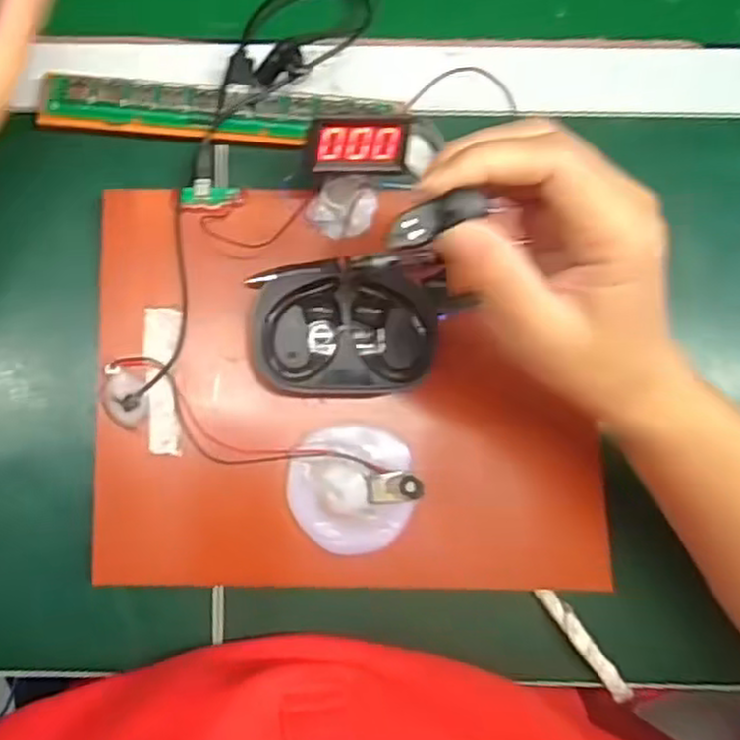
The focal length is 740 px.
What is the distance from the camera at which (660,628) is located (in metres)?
0.430

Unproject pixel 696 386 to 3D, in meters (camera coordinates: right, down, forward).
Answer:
(0.118, 0.003, 0.325)

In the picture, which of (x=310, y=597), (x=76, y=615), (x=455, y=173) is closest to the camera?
(x=455, y=173)

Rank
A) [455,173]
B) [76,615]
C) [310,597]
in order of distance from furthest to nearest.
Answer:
[310,597]
[76,615]
[455,173]

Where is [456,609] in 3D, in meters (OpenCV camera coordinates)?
(0.036, 0.119, 0.410)

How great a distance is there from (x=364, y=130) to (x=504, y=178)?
11.1 cm

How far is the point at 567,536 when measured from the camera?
0.410 meters

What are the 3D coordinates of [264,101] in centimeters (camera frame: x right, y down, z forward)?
(-5.9, -14.6, 38.1)

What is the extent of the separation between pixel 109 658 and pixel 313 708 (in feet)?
0.336

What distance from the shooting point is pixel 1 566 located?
0.345m

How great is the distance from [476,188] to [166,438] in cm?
19.5

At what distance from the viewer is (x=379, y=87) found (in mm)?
407

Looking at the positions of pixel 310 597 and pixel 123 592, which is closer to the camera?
pixel 123 592

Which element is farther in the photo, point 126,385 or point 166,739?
point 126,385

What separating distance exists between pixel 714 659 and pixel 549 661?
7.7 cm

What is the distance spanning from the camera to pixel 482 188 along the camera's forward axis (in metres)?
0.265

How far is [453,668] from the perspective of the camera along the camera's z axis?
35.5cm

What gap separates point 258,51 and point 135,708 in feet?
1.072

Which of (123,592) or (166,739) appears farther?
(123,592)

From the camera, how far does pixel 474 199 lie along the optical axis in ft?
0.876

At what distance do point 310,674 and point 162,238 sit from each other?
21.7 cm

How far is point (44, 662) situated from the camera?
335mm

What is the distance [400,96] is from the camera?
1.332 feet
